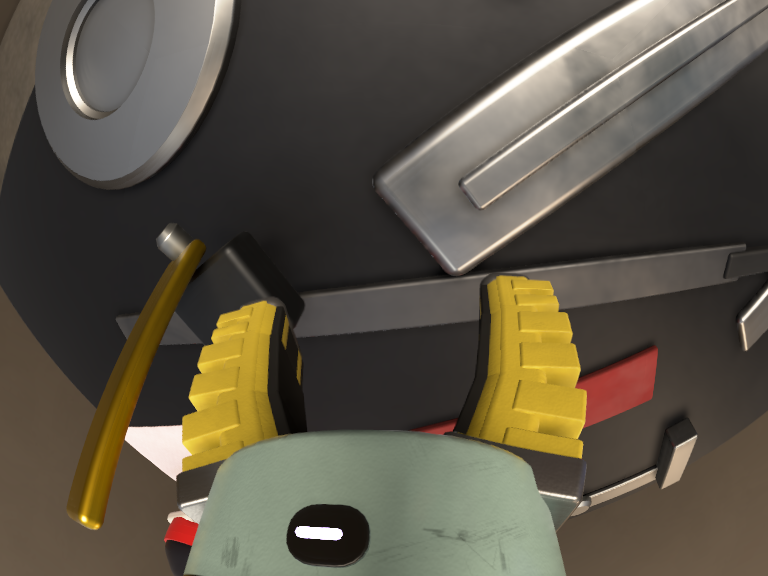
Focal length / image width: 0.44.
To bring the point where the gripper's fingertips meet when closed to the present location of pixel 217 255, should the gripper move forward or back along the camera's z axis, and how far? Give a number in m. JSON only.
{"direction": "forward", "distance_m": 0.043}

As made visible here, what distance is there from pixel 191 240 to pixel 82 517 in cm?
14.8

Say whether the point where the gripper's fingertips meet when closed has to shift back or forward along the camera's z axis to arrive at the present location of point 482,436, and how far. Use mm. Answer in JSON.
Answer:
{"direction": "back", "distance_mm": 59}

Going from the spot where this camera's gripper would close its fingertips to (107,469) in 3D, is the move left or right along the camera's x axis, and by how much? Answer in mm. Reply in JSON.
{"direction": "left", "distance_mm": 91}

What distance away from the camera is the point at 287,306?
18.0 cm

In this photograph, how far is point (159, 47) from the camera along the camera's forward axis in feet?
0.48

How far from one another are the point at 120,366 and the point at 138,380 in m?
0.02

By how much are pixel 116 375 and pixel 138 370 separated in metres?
0.01

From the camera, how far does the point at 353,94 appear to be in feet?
0.57

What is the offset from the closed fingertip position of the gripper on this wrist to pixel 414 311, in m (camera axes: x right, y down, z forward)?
(0.021, -0.001, 0.118)

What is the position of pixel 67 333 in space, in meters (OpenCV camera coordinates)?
(-0.437, 0.063, 0.319)

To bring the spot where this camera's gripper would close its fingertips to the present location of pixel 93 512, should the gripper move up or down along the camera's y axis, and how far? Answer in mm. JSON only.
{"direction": "down", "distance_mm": 54}

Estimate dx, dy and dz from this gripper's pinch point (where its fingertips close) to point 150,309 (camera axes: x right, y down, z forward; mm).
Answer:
(-106, -7, 11)

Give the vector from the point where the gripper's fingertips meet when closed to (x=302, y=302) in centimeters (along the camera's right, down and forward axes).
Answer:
(-4.8, -0.8, 7.8)

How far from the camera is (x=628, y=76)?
12.5 centimetres

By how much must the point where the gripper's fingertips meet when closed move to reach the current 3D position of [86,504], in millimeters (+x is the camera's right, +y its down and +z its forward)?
(-93, 51, -57)

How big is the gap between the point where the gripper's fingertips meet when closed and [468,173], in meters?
0.10

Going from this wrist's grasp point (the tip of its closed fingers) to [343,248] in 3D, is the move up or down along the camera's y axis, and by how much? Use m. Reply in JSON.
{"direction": "up", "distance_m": 0.043}

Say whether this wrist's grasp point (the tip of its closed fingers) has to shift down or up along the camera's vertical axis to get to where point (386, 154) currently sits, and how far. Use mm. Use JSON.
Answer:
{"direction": "up", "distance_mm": 97}

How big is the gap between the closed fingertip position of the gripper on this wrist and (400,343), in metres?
0.15
